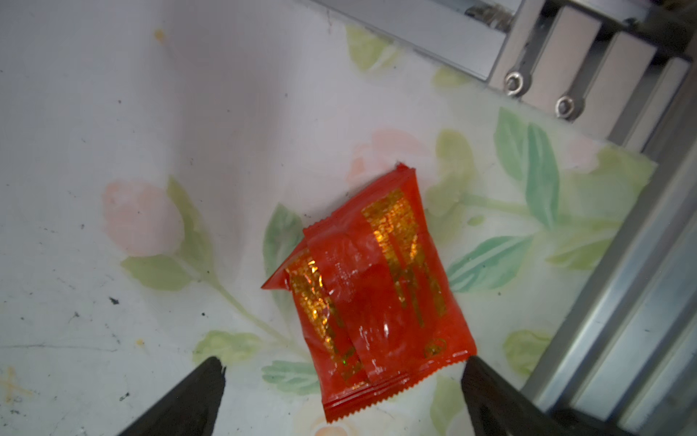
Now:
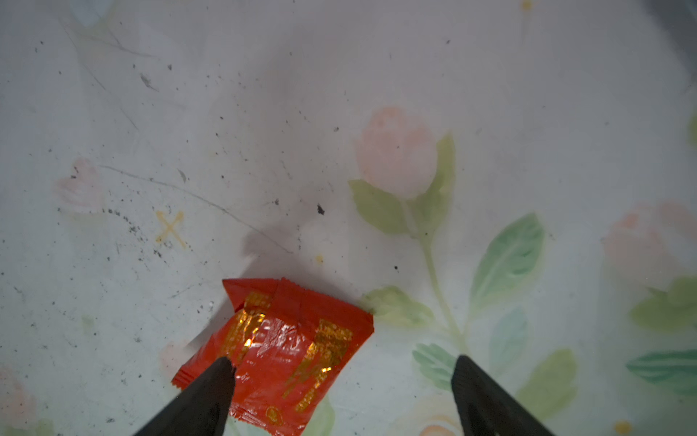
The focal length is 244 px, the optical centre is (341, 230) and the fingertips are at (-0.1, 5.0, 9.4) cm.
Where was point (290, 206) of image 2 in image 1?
[89, 311]
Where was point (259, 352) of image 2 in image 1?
out of view
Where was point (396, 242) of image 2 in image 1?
[189, 293]
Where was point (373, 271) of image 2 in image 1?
[188, 327]
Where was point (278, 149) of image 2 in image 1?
[49, 269]
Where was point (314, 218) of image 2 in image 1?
[114, 311]
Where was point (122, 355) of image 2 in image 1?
out of view
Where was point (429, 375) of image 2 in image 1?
[288, 389]
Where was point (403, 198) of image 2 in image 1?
[171, 253]
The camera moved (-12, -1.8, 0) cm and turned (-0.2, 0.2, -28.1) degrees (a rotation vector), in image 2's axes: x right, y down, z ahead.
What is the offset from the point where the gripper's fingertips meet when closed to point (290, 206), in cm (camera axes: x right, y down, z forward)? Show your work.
Same point in image 1: (89, 311)
Lens distortion: small
Corrected for the turn = (89, 311) rotated by (0.2, -0.2, 28.1) degrees = (79, 182)
Disparity in x = 79 − 290 = -211 px
Pixels from centre = 79 − 341 = -262 px
Depth = (focal length × move right − pixels from centre × move ahead) ÷ disparity = (244 × (-12) − (-262) × 0) ÷ (-211) = (-2928 − 0) ÷ (-211) = -2928 ÷ (-211) = 13.9 cm
Right of the camera = (x − centre x) × depth ÷ focal length = (290 − 341) × 13.9 ÷ 244 = -2.9 cm
Down from the camera = (y − centre y) × depth ÷ focal length = (206 − 230) × 13.9 ÷ 244 = -1.4 cm
Offset = (right, down, depth) − fingertips = (-2.9, -1.4, 13.9) − (-0.1, 5.0, 9.4) = (-2.8, -6.4, 4.5) cm
Between the fingers? no
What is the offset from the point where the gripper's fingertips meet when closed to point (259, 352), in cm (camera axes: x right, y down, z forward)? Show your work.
Same point in image 1: out of view, so can't triangulate
Estimated depth ≈ 12.5 cm
Right of the camera ≈ -4.2 cm
Down from the camera ≈ 5.8 cm
Offset = (right, down, depth) − fingertips = (-4.2, 5.8, 12.5) − (-0.1, 5.0, 9.4) = (-4.1, 0.8, 3.1) cm
Between the fingers? no
